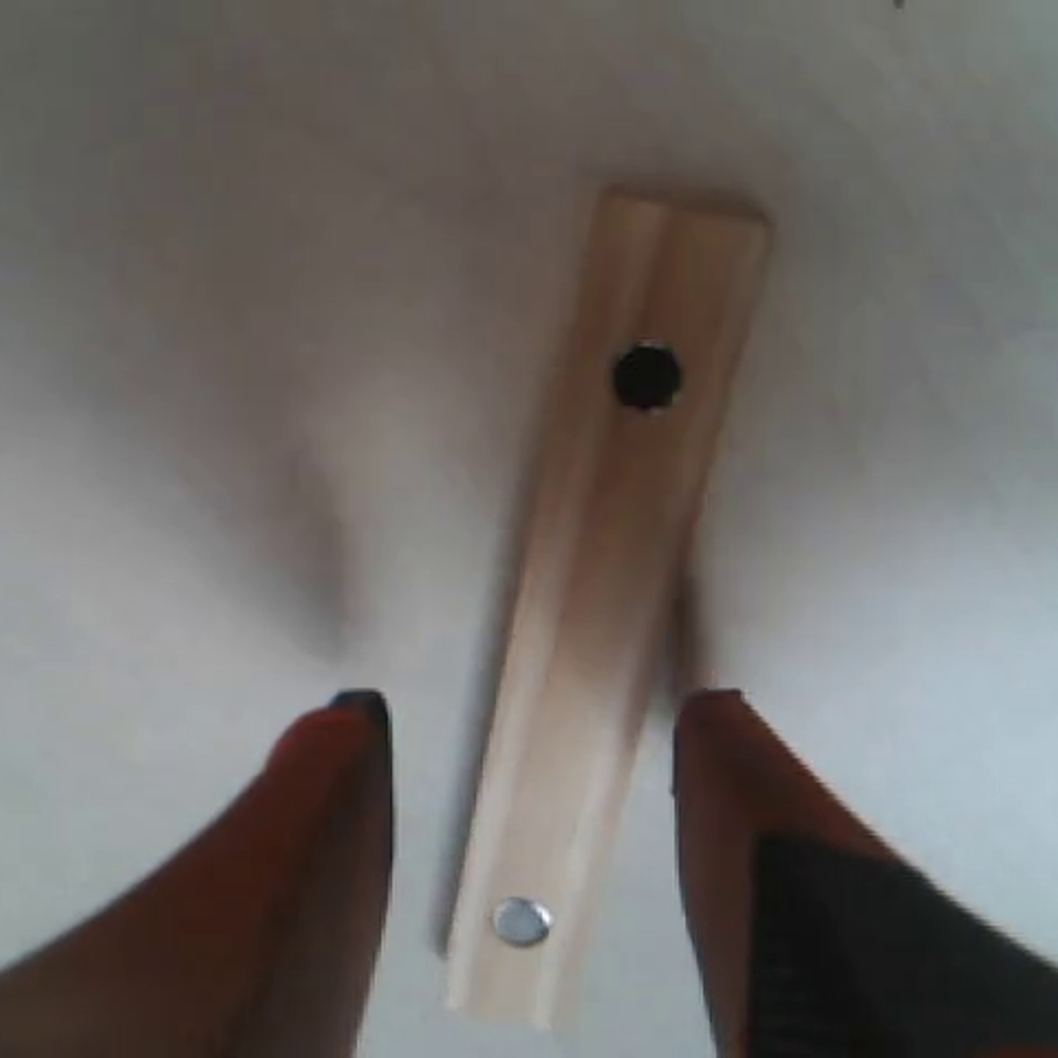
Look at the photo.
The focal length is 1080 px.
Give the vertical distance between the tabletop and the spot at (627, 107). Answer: about 0.000 meters
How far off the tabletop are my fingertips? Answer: about 0.019 meters
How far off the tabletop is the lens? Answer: about 0.119 meters
